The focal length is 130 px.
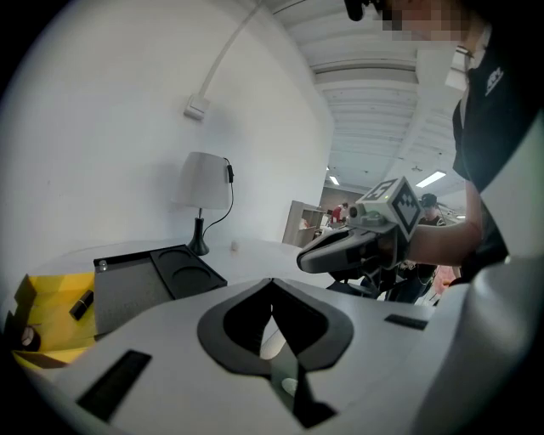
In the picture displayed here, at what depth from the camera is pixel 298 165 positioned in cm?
118.9

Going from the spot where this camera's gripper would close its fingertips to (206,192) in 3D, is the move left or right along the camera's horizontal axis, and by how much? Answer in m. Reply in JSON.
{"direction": "left", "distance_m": 0.204}

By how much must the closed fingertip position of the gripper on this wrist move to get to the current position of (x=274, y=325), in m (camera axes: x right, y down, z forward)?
(0.000, 0.194, 0.129)

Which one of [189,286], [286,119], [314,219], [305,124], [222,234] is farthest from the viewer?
[314,219]

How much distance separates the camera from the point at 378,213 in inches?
6.12

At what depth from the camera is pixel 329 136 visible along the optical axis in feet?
5.734

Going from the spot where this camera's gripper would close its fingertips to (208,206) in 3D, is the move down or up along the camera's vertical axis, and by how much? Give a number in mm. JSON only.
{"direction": "up", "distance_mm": 83}

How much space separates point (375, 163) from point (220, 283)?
4.214 meters

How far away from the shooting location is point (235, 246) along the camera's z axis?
552 millimetres

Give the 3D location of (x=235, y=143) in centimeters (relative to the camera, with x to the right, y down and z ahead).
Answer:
(-19.4, -39.3, 61.4)

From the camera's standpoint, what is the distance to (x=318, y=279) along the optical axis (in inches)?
18.33

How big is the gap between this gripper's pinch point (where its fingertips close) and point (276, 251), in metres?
0.570

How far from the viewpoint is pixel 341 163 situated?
11.793ft

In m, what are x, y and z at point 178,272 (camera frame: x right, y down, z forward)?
(-0.203, 0.121, 0.230)

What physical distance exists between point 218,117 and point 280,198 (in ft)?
2.470

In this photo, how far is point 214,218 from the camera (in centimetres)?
64.5

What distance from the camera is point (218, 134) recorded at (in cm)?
53.1

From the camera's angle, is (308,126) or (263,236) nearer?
(263,236)

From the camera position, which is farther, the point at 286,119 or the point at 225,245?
the point at 286,119

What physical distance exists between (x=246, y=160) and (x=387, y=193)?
707 millimetres

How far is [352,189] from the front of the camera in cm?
423.3

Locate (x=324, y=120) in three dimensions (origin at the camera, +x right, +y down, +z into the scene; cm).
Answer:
(73.8, -135.4, 146.7)

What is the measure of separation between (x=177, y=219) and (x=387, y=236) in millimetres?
671

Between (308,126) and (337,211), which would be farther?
(337,211)

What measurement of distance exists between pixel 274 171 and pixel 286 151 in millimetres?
225

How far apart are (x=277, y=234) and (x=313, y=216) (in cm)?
59.3

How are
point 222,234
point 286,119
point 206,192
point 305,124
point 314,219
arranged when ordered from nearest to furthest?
point 206,192, point 222,234, point 286,119, point 305,124, point 314,219
